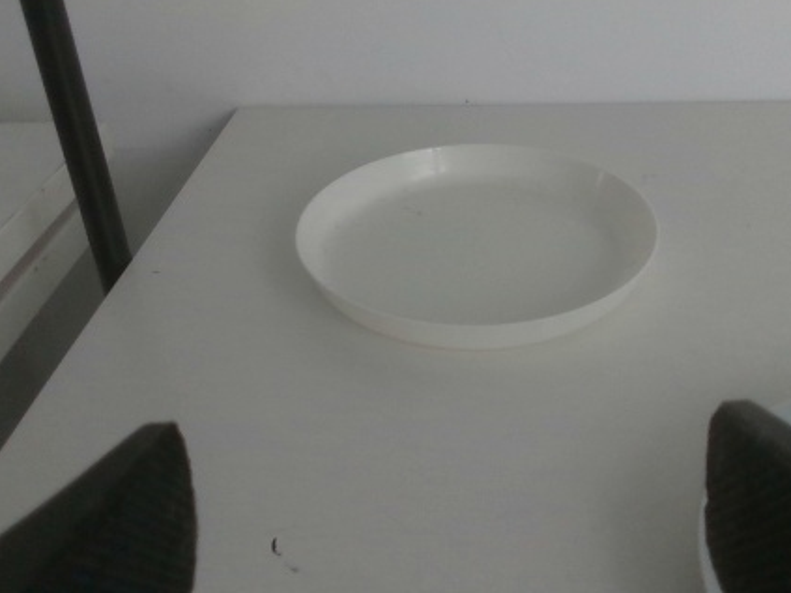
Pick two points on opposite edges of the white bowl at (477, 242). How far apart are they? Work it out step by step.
Physical size ≈ 19.0 cm
Opposite edges: (296, 246), (655, 246)
Apparent size = 655 − 296 = 359 px
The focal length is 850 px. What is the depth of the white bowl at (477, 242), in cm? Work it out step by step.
Distance = focal length × physical size / apparent size = 850 × 19.0 / 359 = 45.0 cm
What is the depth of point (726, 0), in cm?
57.7
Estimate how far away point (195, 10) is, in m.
0.615
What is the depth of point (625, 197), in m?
0.492
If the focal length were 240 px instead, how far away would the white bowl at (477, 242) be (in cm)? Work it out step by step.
Distance = focal length × physical size / apparent size = 240 × 19.0 / 359 = 12.7 cm
